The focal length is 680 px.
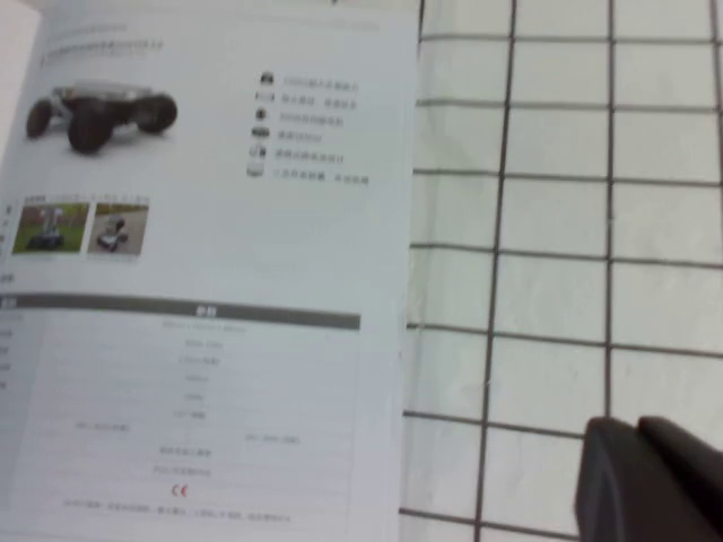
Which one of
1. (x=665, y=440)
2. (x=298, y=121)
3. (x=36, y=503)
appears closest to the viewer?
(x=665, y=440)

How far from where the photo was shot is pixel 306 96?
0.361 metres

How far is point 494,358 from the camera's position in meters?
0.308

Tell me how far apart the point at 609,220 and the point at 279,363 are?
6.62 inches

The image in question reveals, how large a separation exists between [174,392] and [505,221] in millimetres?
173

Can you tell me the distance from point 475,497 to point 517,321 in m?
0.080

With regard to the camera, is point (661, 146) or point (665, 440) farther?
point (661, 146)

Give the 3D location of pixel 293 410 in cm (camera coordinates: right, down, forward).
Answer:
(-3.0, 5.6, 30.6)

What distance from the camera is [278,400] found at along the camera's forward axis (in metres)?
0.307

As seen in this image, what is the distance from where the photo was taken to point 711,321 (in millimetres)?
300

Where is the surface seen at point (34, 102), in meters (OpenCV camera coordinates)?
(-0.177, -0.100, 0.377)

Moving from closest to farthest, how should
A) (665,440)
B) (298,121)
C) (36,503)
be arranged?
1. (665,440)
2. (36,503)
3. (298,121)

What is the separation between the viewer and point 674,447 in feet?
0.336

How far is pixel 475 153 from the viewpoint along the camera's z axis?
347 mm

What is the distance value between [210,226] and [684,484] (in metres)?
0.270

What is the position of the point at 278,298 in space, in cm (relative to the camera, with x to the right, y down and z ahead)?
(-3.8, 0.6, 32.2)

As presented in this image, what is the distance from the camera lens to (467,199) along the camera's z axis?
1.110 ft

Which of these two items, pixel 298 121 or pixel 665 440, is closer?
pixel 665 440

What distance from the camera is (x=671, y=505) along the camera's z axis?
8.7 cm

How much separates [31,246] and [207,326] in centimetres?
9.6

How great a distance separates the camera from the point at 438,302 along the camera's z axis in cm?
32.1

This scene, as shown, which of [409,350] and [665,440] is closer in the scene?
[665,440]

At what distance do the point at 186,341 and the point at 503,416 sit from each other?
145 millimetres
